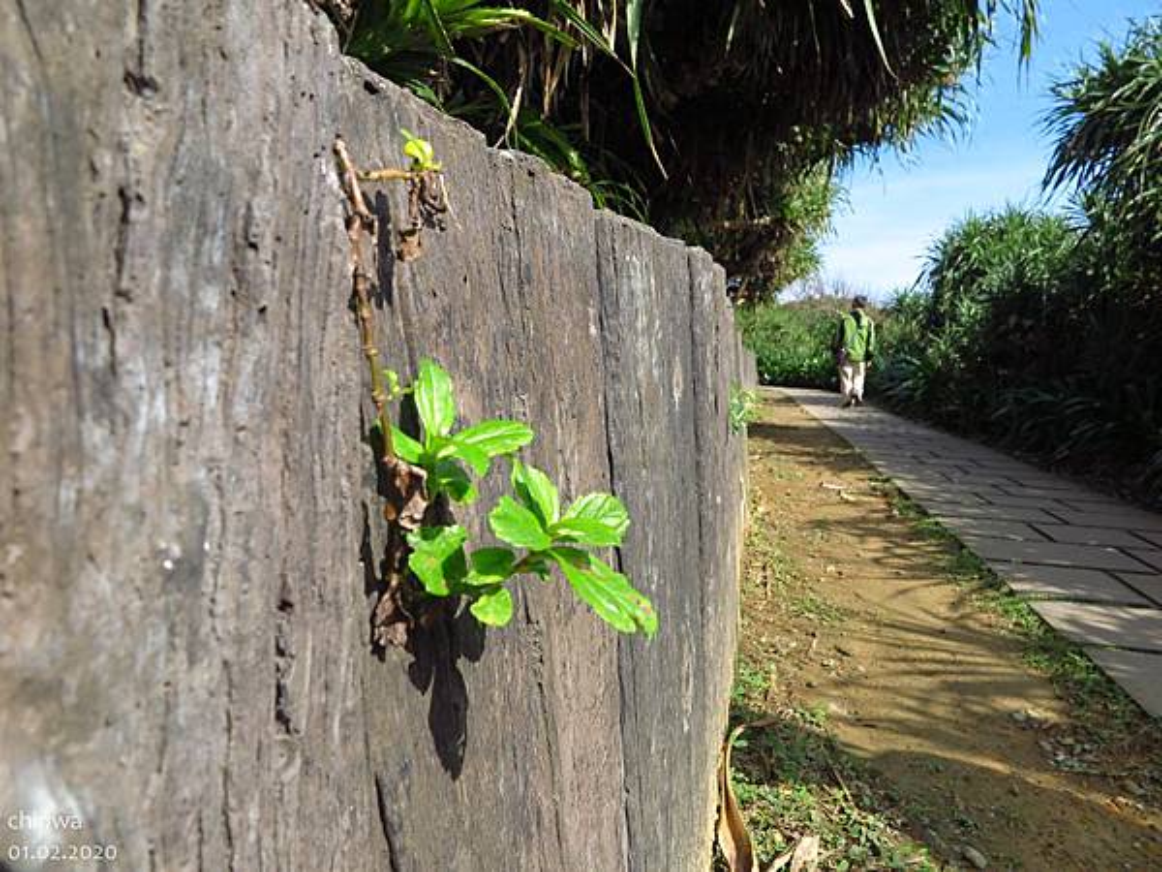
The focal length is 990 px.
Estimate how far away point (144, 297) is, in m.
0.656
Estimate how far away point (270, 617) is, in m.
0.709
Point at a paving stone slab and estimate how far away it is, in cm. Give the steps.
Position in the image: (1054, 555)
Edges: (965, 543), (1141, 564)
Span in the image = sqrt((1141 - 965)**2 + (564 - 543)**2) = 177 px
True span ~ 55.0 cm
Distance from the camera = focal length * true span / span in the image = 990 * 55.0 / 177 = 307.6 cm
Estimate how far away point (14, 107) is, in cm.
62.0
